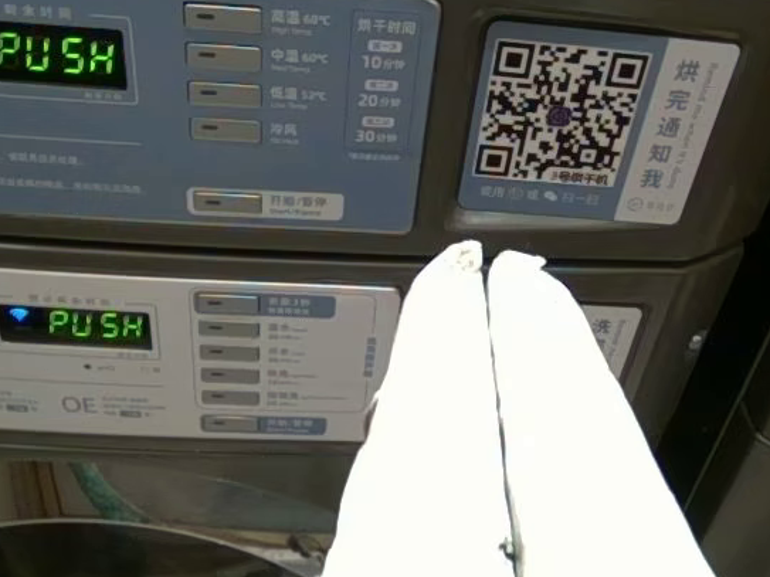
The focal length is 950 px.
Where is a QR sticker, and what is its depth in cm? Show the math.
Pixel: (565, 90)
Edges: (485, 104), (633, 123)
Span in the image = sqrt((633 - 485)**2 + (123 - 104)**2) = 149 px
Real span ~ 6.2 cm
Depth = focal length * real span / span in the image = 950 * 6.2 / 149 = 39.5 cm
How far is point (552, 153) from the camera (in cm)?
39.2
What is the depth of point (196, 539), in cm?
57.4
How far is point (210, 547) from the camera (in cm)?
58.3
